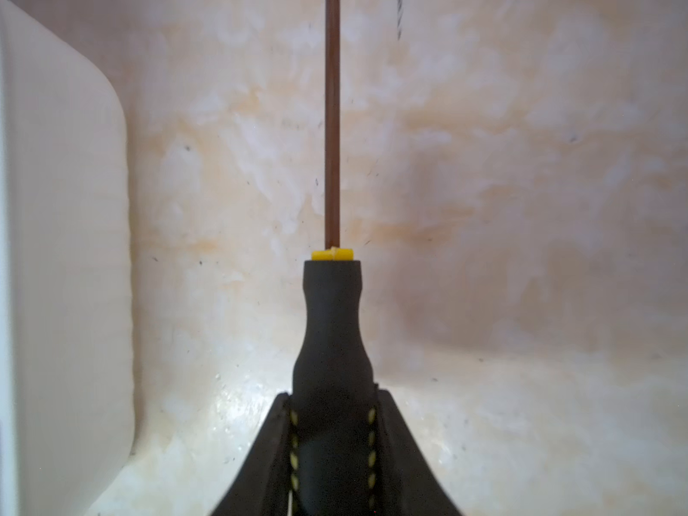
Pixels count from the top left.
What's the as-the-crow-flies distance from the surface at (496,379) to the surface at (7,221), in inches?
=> 7.8
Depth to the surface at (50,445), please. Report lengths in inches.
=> 4.1
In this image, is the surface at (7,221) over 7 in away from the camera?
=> No
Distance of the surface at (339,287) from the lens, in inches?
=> 3.4
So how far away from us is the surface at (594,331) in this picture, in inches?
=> 5.3
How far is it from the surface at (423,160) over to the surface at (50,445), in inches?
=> 7.3
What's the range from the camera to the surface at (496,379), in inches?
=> 5.5
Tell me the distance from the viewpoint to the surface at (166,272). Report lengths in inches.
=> 6.0
